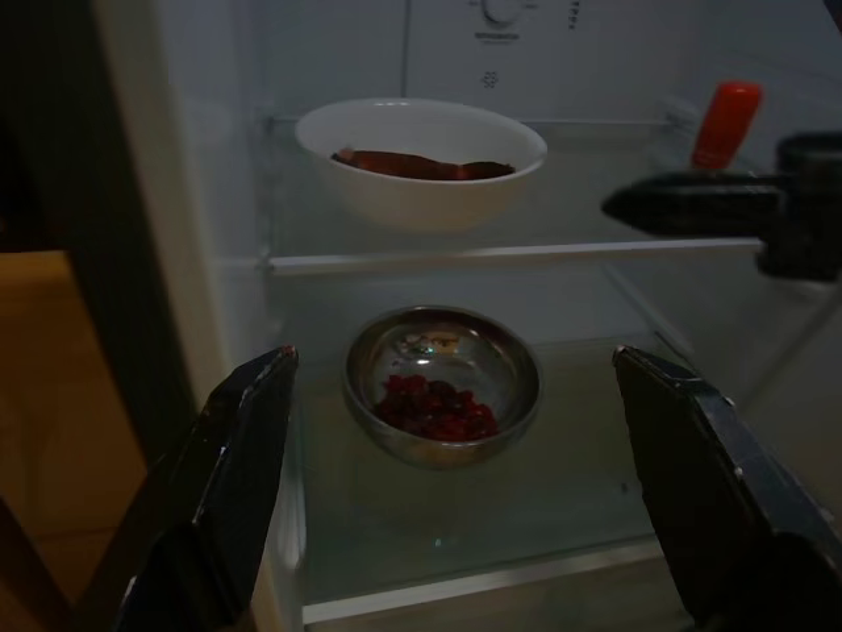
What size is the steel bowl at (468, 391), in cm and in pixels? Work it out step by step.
Real size ≈ 16.1 cm
Opposite edges: (343, 377), (538, 399)
Apparent size = sqrt((538 - 343)^2 + (399 - 377)^2) = 196 px
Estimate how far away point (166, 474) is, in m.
0.070
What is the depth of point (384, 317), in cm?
49.3
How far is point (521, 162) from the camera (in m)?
0.324
